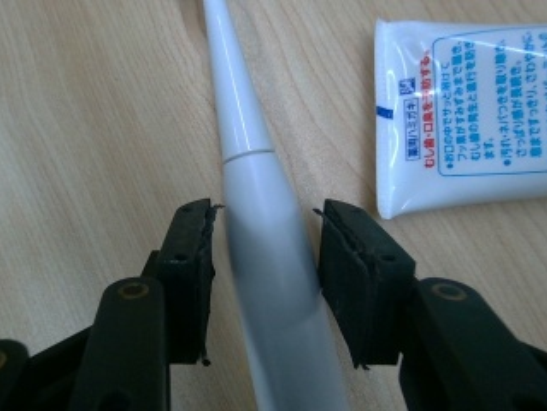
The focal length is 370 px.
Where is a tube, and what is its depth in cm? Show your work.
Pixel: (488, 88)
Opposite edges: (486, 26), (486, 201)
Size in pixels = 201 − 26 = 175 px
Physical size ≈ 5.0 cm
Depth = focal length × physical size / size in pixels = 370 × 5.0 / 175 = 10.6 cm
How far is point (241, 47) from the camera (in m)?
0.123
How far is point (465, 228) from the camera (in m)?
0.117
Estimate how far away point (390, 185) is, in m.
0.112
